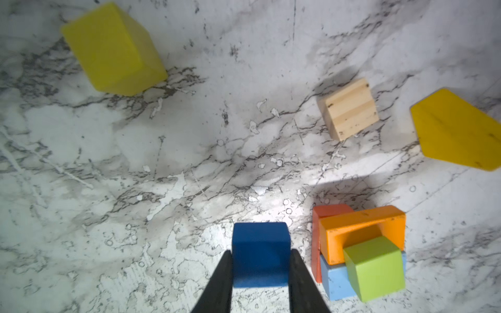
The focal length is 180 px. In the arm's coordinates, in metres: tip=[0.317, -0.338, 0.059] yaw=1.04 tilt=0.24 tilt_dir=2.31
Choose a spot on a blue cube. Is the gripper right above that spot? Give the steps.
Blue cube: pixel (260, 238)
Where the gripper would land: (256, 262)
Error right in the image ≈ 0.002 m
Error up in the image ≈ 0.014 m
Image right, in the arm's axes = (cos(yaw), sin(yaw)) = (cos(1.04), sin(1.04)) = (0.506, 0.862)
Image up, in the arm's axes = (-sin(yaw), cos(yaw)) = (-0.862, 0.506)
Move = error right × image right + error up × image up = 0.002 × (0.506, 0.862) + 0.014 × (-0.862, 0.506) = (-0.011, 0.009) m
Goal = tip + move = (0.317, -0.338) + (-0.011, 0.009) = (0.306, -0.329) m
Length of the move = √((-0.011)² + 0.009²) = 0.014 m
Lined up (within 0.02 m)? 0.014 < 0.02, so yes
